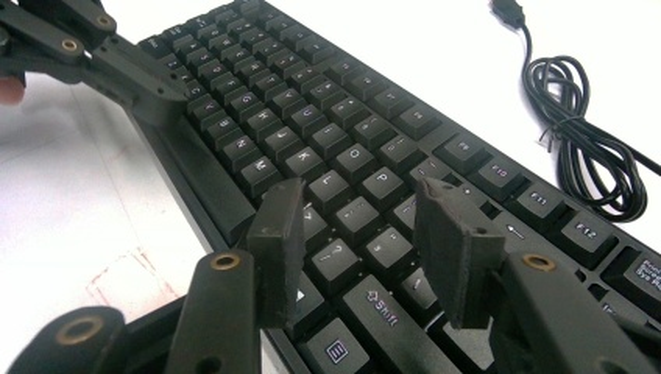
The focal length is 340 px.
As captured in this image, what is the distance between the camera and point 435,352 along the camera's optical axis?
10.7 cm

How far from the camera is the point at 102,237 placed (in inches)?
6.50

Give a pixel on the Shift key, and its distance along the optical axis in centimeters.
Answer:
[382,306], 11.7 centimeters

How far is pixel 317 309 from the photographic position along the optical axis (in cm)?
11.9

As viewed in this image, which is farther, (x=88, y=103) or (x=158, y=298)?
(x=88, y=103)

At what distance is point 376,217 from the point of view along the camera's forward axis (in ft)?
0.450

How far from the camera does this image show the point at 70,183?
18.8 centimetres

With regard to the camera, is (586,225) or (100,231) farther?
(100,231)

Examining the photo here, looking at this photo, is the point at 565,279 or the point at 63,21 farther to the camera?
the point at 63,21

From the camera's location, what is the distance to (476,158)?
0.151 m

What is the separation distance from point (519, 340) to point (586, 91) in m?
0.186

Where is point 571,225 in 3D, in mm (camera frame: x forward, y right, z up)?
(127, 91, -15)

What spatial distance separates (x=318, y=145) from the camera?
0.164 m

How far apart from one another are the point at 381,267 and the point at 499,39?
0.683 ft

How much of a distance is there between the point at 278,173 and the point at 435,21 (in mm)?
195

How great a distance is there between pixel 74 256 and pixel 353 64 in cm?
17.5

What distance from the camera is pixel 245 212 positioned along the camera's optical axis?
145mm

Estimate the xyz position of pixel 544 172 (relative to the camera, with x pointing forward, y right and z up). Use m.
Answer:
(0.172, 0.109, 0.007)
